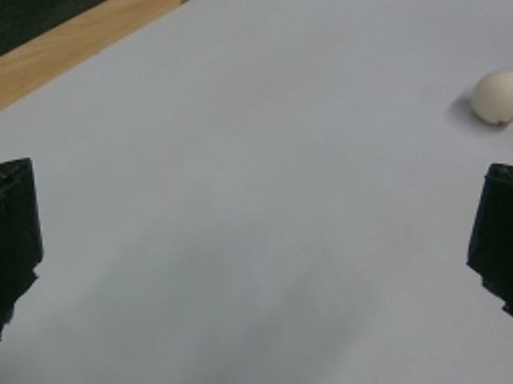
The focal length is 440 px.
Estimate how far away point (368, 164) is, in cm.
31.2
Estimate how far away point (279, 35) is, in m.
0.413
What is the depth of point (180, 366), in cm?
23.1
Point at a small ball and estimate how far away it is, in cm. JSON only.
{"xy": [503, 93], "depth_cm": 30.7}
